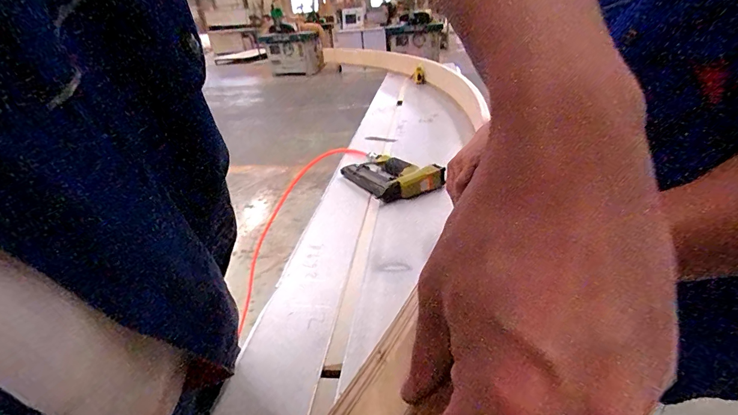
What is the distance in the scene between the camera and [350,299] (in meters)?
0.488

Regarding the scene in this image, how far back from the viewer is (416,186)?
27.44 inches

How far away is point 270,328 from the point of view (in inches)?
17.82

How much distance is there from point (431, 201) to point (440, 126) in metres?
0.475

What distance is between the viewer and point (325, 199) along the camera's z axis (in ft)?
2.408

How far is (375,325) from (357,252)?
148mm

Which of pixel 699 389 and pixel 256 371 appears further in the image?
pixel 699 389

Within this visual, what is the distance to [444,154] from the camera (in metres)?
1.046

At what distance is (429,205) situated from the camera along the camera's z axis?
2.263 ft

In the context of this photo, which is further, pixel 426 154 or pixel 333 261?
pixel 426 154

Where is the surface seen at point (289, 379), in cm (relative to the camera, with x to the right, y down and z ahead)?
(-8.2, 17.7, 38.6)

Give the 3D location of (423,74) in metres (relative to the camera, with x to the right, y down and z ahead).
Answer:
(0.226, -0.551, 1.554)

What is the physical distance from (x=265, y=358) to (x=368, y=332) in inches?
4.60

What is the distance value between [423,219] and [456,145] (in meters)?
0.417

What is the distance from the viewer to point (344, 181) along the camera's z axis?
781 mm

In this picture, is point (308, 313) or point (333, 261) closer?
point (308, 313)

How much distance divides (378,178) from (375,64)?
1.524m

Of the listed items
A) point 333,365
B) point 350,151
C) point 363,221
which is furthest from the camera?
point 350,151

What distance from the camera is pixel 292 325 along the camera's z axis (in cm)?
45.4

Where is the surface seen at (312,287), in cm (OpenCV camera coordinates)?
(-7.7, 10.9, 51.2)

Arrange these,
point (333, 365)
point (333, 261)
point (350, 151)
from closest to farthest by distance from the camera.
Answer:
point (333, 365) < point (333, 261) < point (350, 151)

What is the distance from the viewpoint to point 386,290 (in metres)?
0.494

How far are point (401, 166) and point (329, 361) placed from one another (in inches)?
17.91
